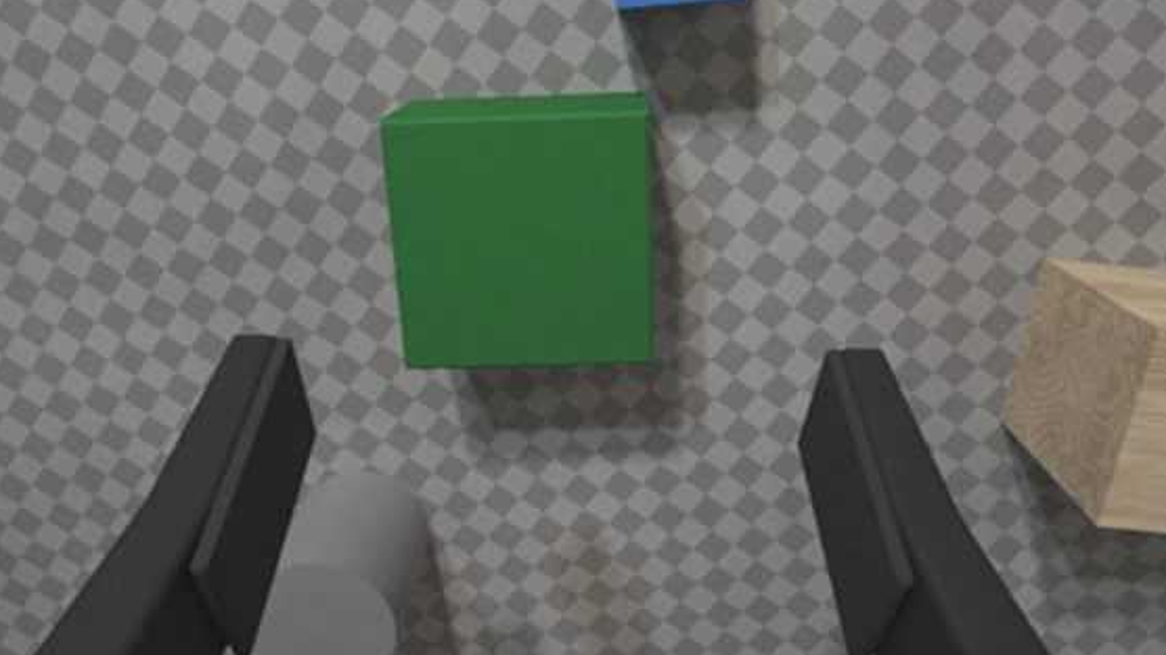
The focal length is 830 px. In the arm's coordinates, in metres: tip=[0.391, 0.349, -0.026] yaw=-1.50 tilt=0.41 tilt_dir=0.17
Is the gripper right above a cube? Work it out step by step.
Cube: pixel (1137, 396)
Going straight down, the gripper lands at: (573, 273)
Gap right in the image ≈ 0.117 m
Gap up in the image ≈ -0.017 m
Image right, in the arm's axes = (cos(yaw), sin(yaw)) = (cos(-1.50), sin(-1.50)) = (0.071, -0.997)
Image up, in the arm's axes = (-sin(yaw), cos(yaw)) = (0.997, 0.071)
Move = gap right × image right + gap up × image up = 0.117 × (0.071, -0.997) + (-0.017) × (0.997, 0.071) = (-0.009, -0.118) m
Target = tip + move = (0.391, 0.349) + (-0.009, -0.118) = (0.382, 0.231) m
Length of the move = √((-0.009)² + (-0.118)²) = 0.118 m
Lined up (within 0.02 m)? 0.118 ≥ 0.02, so no
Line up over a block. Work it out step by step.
Block: pixel (522, 229)
Going straight down, the gripper lands at: (573, 273)
Gap right in the image ≈ -0.011 m
Gap up in the image ≈ 0.010 m
Image right, in the arm's axes = (cos(yaw), sin(yaw)) = (cos(-1.50), sin(-1.50)) = (0.071, -0.997)
Image up, in the arm's axes = (-sin(yaw), cos(yaw)) = (0.997, 0.071)
Move = gap right × image right + gap up × image up = -0.011 × (0.071, -0.997) + 0.010 × (0.997, 0.071) = (0.009, 0.012) m
Target = tip + move = (0.391, 0.349) + (0.009, 0.012) = (0.400, 0.361) m
Length of the move = √(0.009² + 0.012²) = 0.015 m
Lined up already (within 0.02 m)? 0.015 < 0.02, so yes
